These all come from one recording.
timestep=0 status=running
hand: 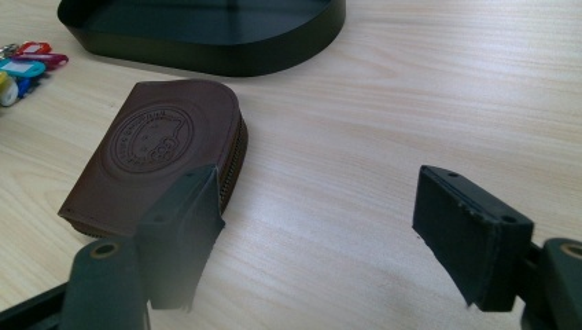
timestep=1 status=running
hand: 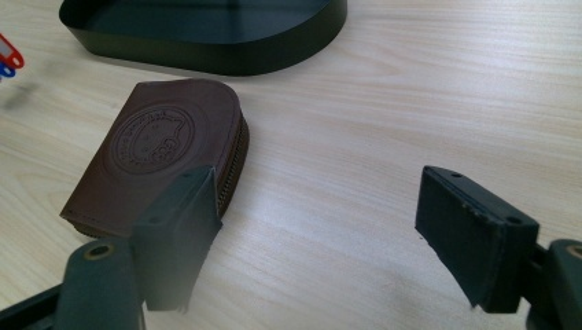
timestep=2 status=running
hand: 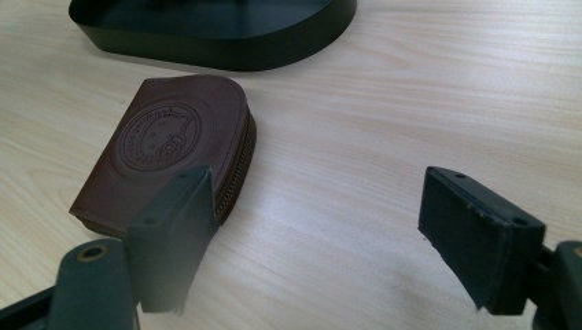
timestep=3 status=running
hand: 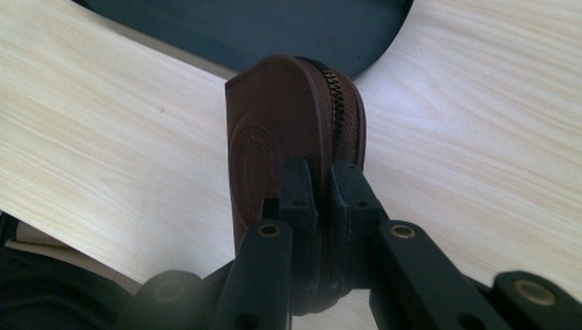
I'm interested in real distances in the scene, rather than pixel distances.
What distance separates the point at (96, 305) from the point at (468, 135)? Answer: 39.9 centimetres
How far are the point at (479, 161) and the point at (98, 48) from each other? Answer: 32.3 centimetres
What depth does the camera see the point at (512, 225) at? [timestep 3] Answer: 23.0 centimetres
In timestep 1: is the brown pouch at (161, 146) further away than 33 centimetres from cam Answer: no
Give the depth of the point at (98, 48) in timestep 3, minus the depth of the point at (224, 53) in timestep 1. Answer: 3.5 centimetres
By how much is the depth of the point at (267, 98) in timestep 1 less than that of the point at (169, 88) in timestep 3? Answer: 3.3 centimetres
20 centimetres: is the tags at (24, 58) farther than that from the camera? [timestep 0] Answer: yes
